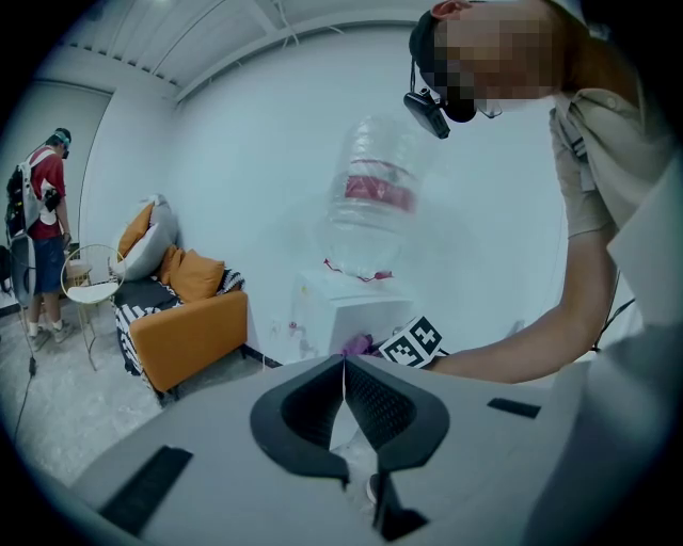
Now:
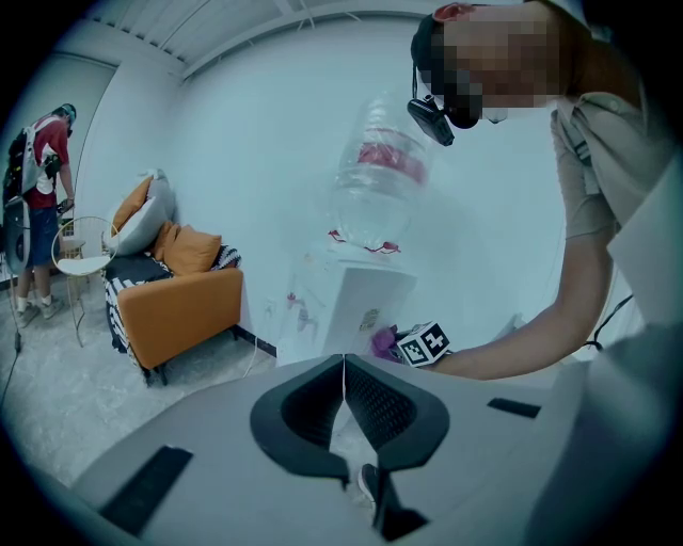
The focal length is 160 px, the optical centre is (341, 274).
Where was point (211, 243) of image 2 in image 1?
[216, 269]
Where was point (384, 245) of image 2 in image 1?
[376, 276]
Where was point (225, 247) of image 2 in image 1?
[229, 271]
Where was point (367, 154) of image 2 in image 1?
[354, 188]
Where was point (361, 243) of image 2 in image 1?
[354, 272]
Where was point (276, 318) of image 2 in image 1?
[282, 337]
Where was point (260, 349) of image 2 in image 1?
[268, 366]
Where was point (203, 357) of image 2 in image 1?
[213, 377]
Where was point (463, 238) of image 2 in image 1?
[459, 251]
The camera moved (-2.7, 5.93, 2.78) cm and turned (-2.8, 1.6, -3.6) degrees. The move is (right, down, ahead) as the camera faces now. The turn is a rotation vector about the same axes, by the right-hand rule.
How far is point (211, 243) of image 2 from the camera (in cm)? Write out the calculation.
Same point in image 1: (216, 269)
Lens distortion: too large to triangulate
Depth ≈ 78.9 cm
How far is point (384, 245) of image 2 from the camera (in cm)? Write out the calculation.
Same point in image 1: (376, 276)
Lens distortion: small
Corrected for the turn = (376, 276) rotated by (2.8, -1.6, 3.6) degrees = (371, 270)
Parallax in y = 270 - 245 = 25 px
Pixels from centre = 270 - 274 = -4 px
Depth = (focal length × move down - pixels from centre × move ahead) / parallax = (160 × 5.93 - (-4) × 2.78) / 25 = (948.8 - (-11.12)) / 25 = 959.92 / 25 = 38.4 cm
